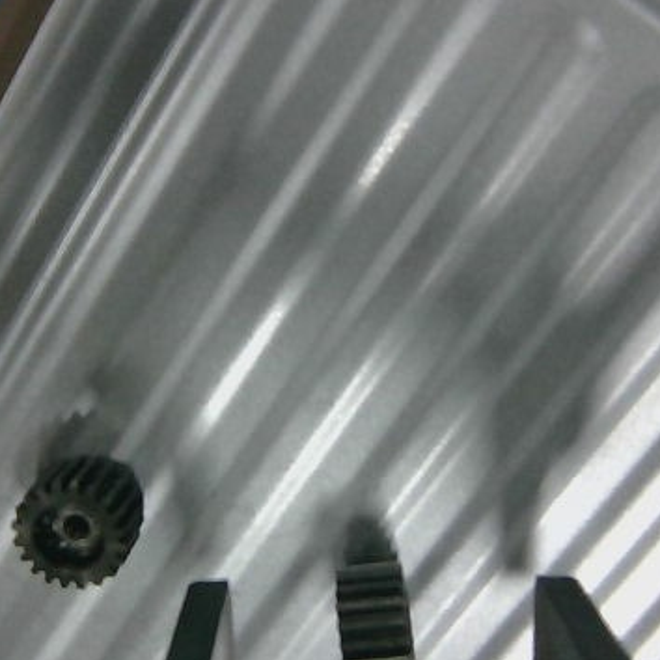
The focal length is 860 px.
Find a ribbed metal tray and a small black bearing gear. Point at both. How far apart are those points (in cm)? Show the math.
Ribbed metal tray: at (459, 202), depth ≈ 14.4 cm
Small black bearing gear: at (79, 519), depth ≈ 15.5 cm
Gap across the image ≈ 8.7 cm
Depth gap = 15.5 - 14.4 = 1.1 cm
Distance = √(gap across the image² + depth gap²) = √(8.7² + 1.1²) = 8.8 cm
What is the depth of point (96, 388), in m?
0.156
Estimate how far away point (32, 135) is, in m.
0.145
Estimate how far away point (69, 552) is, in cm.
15.4
